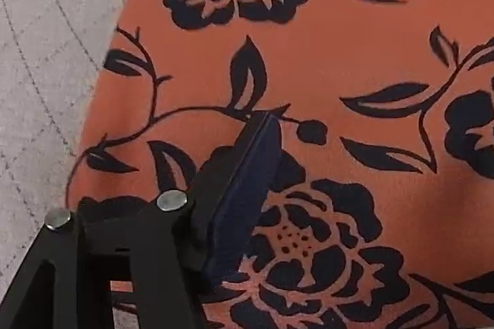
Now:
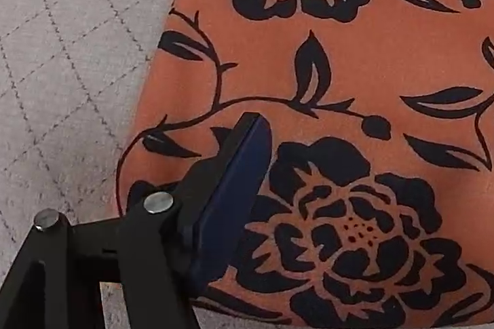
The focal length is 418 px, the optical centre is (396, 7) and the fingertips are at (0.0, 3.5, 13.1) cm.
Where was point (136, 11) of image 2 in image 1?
[93, 31]
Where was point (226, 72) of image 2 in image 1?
[161, 86]
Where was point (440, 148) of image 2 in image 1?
[379, 151]
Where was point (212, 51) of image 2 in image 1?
[150, 66]
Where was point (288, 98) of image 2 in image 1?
[223, 106]
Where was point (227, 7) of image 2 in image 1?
[166, 20]
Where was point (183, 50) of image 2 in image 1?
[124, 67]
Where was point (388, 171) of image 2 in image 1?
[324, 176]
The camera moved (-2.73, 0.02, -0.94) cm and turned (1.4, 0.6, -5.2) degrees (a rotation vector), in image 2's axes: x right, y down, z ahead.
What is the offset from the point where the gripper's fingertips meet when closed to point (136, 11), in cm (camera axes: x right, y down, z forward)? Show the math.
Same point in image 1: (93, 31)
Lens distortion: too large to triangulate
Estimated depth ≈ 17.9 cm
Right of the camera ≈ -13.0 cm
Down from the camera ≈ 0.2 cm
From the fingertips = (right, down, depth) − fingertips = (-13.0, 0.2, 17.9) − (0.0, 3.5, 13.1) = (-13.0, -3.3, 4.8) cm
Would the fingertips close on that exact spot? no
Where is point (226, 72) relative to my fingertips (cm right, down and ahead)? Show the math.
Same point in image 1: (161, 86)
Lens distortion: too large to triangulate
Estimated depth ≈ 14.2 cm
Right of the camera ≈ -6.2 cm
Down from the camera ≈ 2.4 cm
From the fingertips = (right, down, depth) − fingertips = (-6.2, 2.4, 14.2) − (0.0, 3.5, 13.1) = (-6.2, -1.1, 1.1) cm
Would the fingertips close on that exact spot? no
